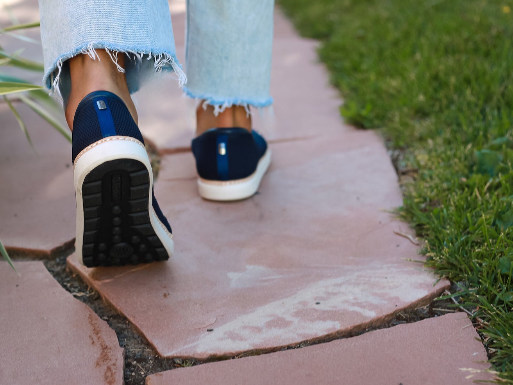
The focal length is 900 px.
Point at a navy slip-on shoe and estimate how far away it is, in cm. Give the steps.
Pixel: (113, 188)
Endpoints: (95, 92), (129, 264)
Size in pixels = √((129 - 95)² + (264 - 92)²) = 175 px
Real size ≈ 17.9 cm
Depth = focal length · real size / size in pixels = 900 · 17.9 / 175 = 92.1 cm
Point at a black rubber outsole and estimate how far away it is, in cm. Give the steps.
Pixel: (118, 216)
Endpoints: (113, 160), (123, 264)
Size in pixels = √((123 - 113)² + (264 - 160)²) = 104 px
Real size ≈ 10.9 cm
Depth = focal length · real size / size in pixels = 900 · 10.9 / 104 = 94.3 cm
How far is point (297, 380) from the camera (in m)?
0.854
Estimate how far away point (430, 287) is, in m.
0.965
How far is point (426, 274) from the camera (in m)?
0.991
